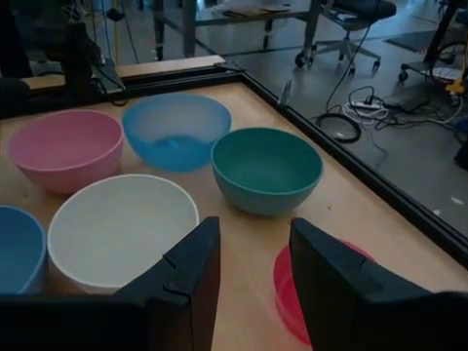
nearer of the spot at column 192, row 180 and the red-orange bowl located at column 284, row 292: red-orange bowl located at column 284, row 292
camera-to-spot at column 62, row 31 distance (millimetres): 534
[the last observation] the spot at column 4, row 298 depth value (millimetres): 35
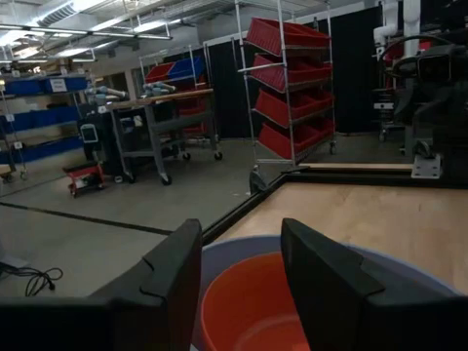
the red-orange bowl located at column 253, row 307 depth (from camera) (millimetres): 207
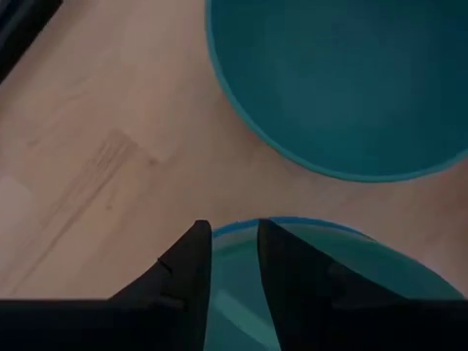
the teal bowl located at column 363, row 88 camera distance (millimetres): 201
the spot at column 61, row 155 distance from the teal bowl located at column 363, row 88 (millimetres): 204
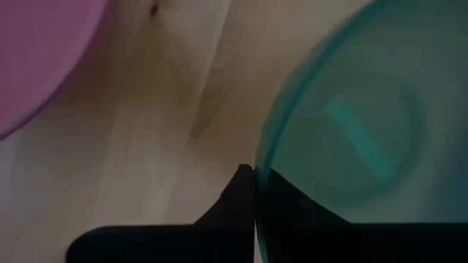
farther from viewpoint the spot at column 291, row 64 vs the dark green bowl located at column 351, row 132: spot at column 291, row 64
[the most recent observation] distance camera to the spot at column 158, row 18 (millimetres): 131
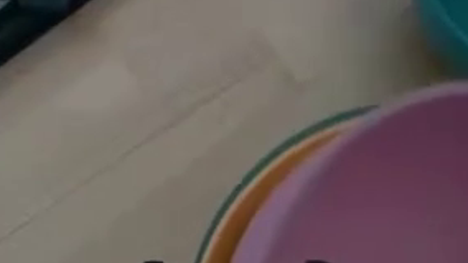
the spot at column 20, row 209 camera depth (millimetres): 309
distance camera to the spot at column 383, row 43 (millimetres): 311
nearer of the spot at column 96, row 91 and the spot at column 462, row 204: spot at column 462, row 204
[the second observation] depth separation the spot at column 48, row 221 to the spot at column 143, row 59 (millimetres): 2847
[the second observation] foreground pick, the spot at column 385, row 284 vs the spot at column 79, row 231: spot at column 385, row 284
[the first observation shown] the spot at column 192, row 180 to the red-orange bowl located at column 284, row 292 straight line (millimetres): 218
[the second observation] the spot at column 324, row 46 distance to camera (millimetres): 3392
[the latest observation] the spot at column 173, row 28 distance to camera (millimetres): 331
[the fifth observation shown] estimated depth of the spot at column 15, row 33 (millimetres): 330
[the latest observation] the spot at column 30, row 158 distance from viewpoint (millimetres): 318
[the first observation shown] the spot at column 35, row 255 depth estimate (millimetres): 316
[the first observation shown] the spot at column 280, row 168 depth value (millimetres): 487
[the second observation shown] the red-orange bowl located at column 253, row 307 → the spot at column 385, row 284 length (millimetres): 158
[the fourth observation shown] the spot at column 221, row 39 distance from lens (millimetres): 141
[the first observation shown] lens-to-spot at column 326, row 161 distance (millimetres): 559
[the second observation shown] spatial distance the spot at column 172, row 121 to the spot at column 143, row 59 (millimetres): 2683
